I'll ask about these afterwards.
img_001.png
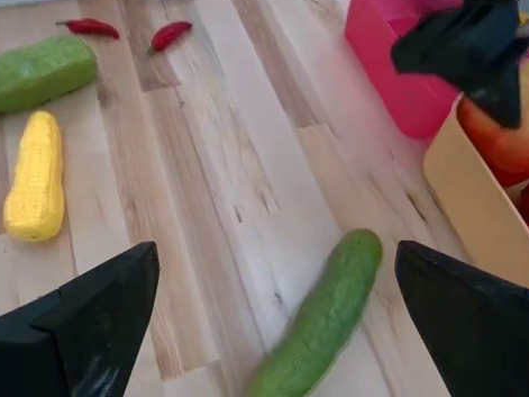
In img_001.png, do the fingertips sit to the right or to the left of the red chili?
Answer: Right
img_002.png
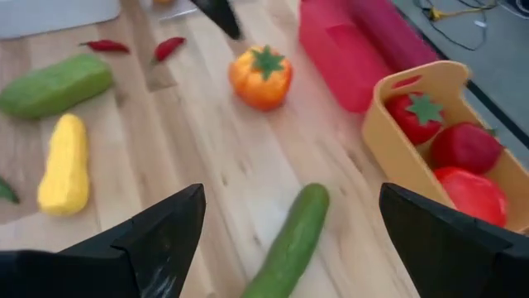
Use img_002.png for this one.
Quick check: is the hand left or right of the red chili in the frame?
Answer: Right
